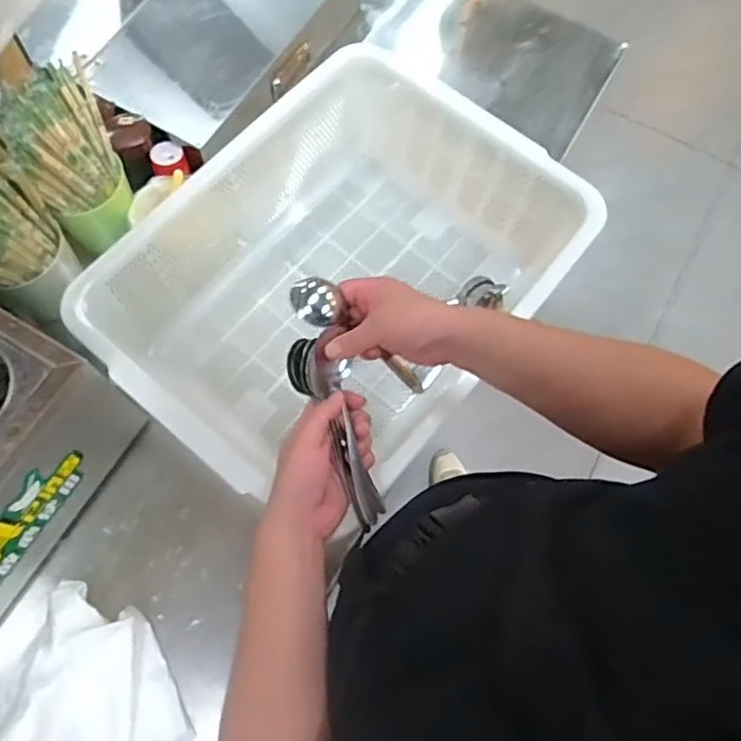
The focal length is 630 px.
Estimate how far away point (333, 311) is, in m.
0.632
